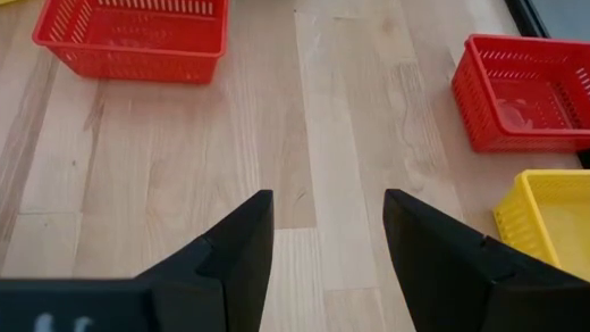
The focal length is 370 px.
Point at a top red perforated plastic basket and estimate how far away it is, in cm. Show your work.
Pixel: (542, 99)
Opposite edges: (547, 151), (550, 39)
Apparent size = sqrt((550 - 547)^2 + (151 - 39)^2) = 112 px
Actual size: about 11.9 cm
Distance = focal length * actual size / apparent size = 370 * 11.9 / 112 = 39.3 cm
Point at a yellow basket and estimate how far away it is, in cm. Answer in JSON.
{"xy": [575, 214], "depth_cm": 34.8}
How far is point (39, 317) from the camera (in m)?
0.036
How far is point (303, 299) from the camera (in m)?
0.286
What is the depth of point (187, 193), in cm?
30.9
